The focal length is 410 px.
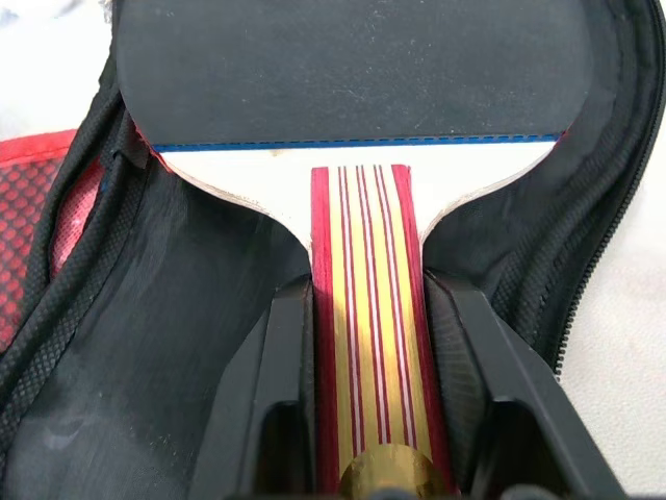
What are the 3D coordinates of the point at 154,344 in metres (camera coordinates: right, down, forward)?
(-0.045, 0.025, 0.108)

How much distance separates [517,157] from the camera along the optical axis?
0.113 metres

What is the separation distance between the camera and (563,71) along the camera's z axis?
0.411ft

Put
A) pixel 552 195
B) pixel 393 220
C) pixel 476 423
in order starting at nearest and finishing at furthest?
pixel 476 423, pixel 393 220, pixel 552 195

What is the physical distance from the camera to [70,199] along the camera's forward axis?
130mm

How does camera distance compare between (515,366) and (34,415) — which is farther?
(34,415)

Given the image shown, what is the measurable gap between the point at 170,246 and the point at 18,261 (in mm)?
44

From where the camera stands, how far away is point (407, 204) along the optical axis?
3.91 inches

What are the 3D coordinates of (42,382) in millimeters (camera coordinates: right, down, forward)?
(-73, 34, 104)

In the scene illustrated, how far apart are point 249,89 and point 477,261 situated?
0.081 metres

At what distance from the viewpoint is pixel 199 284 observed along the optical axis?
0.378 ft

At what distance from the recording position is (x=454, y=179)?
0.354 ft

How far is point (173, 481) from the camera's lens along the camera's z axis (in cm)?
9.2

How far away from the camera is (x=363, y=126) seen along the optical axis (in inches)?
4.42

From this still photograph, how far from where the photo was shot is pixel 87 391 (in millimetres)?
104

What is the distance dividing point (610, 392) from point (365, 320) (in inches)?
2.84

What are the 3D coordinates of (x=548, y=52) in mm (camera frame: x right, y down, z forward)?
(69, -61, 127)

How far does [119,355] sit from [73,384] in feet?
0.043

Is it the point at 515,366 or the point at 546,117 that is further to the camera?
the point at 546,117

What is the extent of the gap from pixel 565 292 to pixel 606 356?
19 millimetres

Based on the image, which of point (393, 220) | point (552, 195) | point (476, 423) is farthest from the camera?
point (552, 195)

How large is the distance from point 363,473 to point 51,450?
78 millimetres
